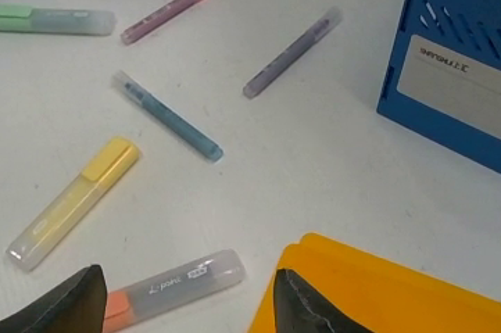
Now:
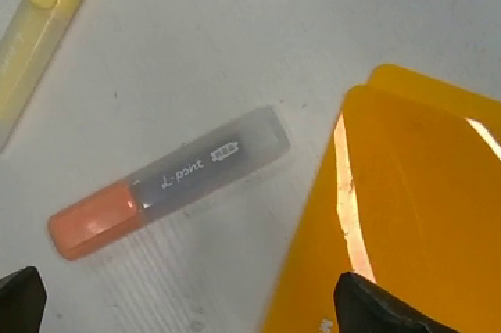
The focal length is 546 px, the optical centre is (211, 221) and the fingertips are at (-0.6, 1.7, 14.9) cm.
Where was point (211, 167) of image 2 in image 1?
[187, 282]
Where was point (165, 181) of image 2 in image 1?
[152, 289]
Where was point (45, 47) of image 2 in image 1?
[85, 205]
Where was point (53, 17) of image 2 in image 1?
[96, 187]
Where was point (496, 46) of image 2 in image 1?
[382, 228]
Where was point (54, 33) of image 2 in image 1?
[93, 198]
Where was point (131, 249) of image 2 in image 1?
out of view
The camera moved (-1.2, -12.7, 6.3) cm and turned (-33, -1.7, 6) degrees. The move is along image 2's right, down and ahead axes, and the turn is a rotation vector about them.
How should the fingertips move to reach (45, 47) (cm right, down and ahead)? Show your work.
In image 1: (85, 205)
Lens distortion: small
Corrected for the turn = (85, 205) rotated by (33, 1.7, -6) degrees = (58, -137)
Disparity in y = -137 − 47 = -184 px
Pixels from centre = -137 − 221 = -358 px
Depth = (focal length × move down − pixels from centre × move ahead) ÷ disparity = (546 × (-12.7) − (-358) × 6.3) ÷ (-184) = (-6934.2 − (-2255.4)) ÷ (-184) = -4678.8 ÷ (-184) = 25.4 cm
Right of the camera = (x − centre x) × depth ÷ focal length = (45 − 211) × 25.4 ÷ 546 = -7.7 cm
Down from the camera = (y − centre y) × depth ÷ focal length = (47 − 221) × 25.4 ÷ 546 = -8.1 cm
From the fingertips = (right, down, depth) − fingertips = (-7.7, -8.1, 25.4) − (-0.6, 1.7, 14.9) = (-7.1, -9.8, 10.5) cm
Between the fingers? no
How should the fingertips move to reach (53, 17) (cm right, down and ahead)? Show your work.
In image 1: (96, 187)
Lens distortion: small
Corrected for the turn = (96, 187) rotated by (33, 1.7, -6) degrees = (66, -165)
Disparity in y = -165 − 17 = -182 px
Pixels from centre = -165 − 221 = -386 px
Depth = (focal length × move down − pixels from centre × move ahead) ÷ disparity = (546 × (-12.7) − (-386) × 6.3) ÷ (-182) = (-6934.2 − (-2431.8)) ÷ (-182) = -4502.4 ÷ (-182) = 24.7 cm
Right of the camera = (x − centre x) × depth ÷ focal length = (53 − 211) × 24.7 ÷ 546 = -7.1 cm
Down from the camera = (y − centre y) × depth ÷ focal length = (17 − 221) × 24.7 ÷ 546 = -9.2 cm
From the fingertips = (right, down, depth) − fingertips = (-7.1, -9.2, 24.7) − (-0.6, 1.7, 14.9) = (-6.5, -10.9, 9.8) cm
Between the fingers? no
